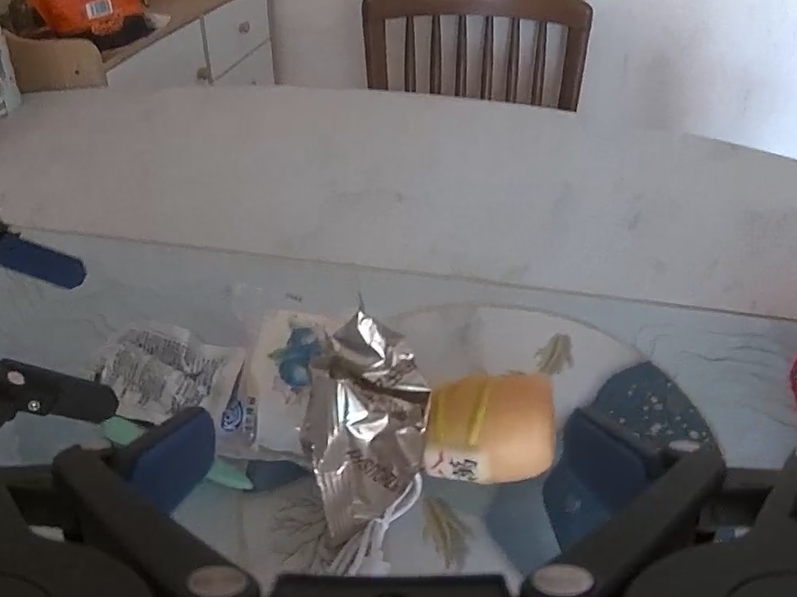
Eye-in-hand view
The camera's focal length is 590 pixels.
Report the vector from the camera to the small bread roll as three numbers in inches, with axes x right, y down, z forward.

(1.6, 2.5, 9.3)

